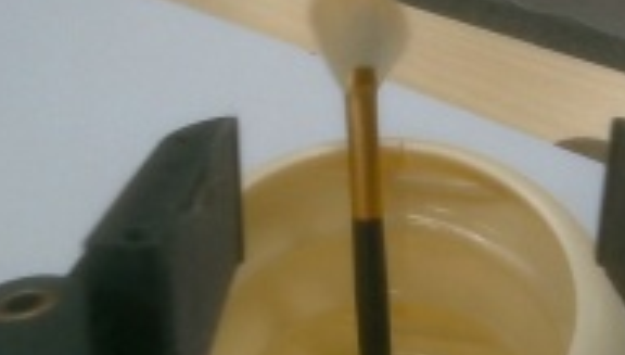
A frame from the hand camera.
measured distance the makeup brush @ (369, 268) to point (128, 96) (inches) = 9.2
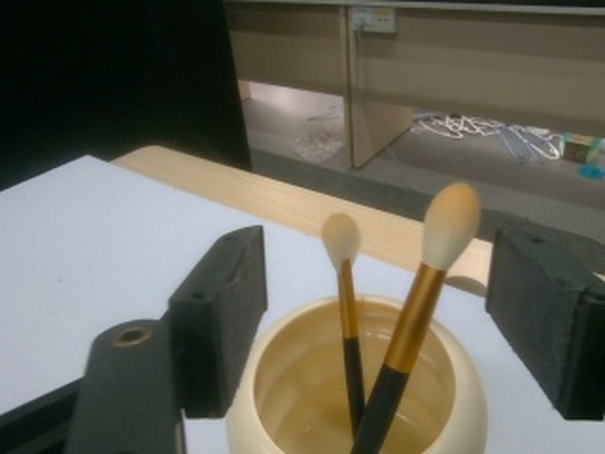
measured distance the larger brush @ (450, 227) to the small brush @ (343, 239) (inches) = 1.9
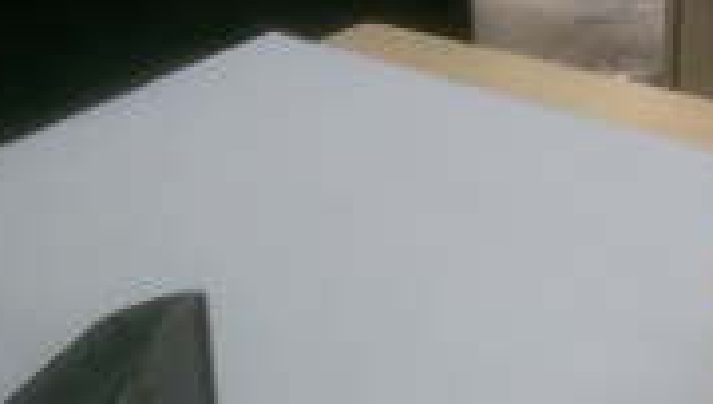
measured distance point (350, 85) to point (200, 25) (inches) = 27.6
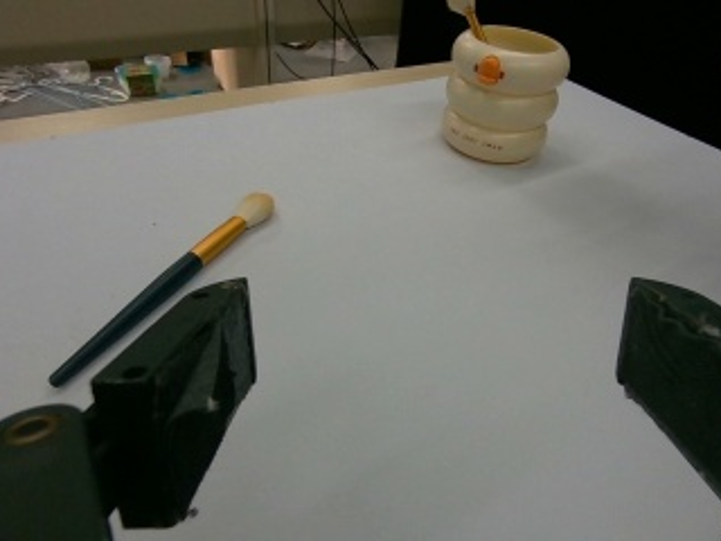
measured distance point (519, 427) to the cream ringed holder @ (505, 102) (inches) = 11.0
